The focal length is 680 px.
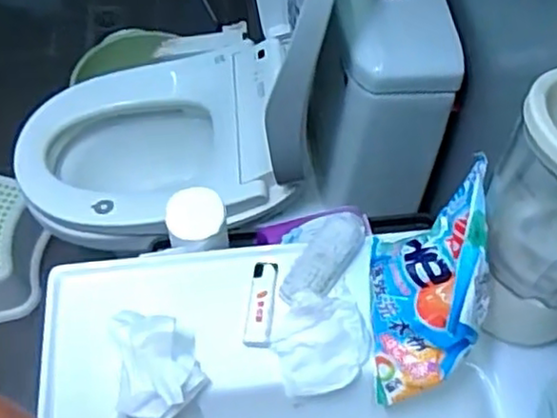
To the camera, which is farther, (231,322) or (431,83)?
(431,83)

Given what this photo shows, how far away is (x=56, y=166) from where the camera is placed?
131.8 cm

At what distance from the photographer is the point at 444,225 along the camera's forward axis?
22.74 inches

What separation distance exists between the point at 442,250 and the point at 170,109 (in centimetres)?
85.8

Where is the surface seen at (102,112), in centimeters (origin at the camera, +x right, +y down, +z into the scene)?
(-33.4, -18.4, 131.4)

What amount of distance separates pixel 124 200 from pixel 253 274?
0.598 m

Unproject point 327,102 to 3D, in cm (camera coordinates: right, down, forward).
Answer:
(7.9, -17.1, 108.2)

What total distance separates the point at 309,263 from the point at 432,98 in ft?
1.341

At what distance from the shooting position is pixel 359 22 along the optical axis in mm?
956

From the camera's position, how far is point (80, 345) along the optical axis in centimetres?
62.8

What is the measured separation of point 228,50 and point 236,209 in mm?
347

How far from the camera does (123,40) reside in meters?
1.748

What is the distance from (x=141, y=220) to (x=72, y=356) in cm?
49.4

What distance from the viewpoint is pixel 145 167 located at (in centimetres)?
134.2

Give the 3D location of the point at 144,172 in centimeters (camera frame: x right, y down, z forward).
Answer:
(-26.1, -7.1, 134.3)

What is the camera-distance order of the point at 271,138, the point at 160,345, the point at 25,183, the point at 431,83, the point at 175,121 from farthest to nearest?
the point at 175,121 > the point at 25,183 > the point at 271,138 > the point at 431,83 > the point at 160,345

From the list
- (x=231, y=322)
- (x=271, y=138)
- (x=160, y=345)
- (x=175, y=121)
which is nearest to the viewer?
(x=160, y=345)

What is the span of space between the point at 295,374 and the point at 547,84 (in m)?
0.310

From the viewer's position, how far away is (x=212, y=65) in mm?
1284

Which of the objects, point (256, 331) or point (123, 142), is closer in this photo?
point (256, 331)

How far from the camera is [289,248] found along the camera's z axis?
2.091ft

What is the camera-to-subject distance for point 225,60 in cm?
127.5
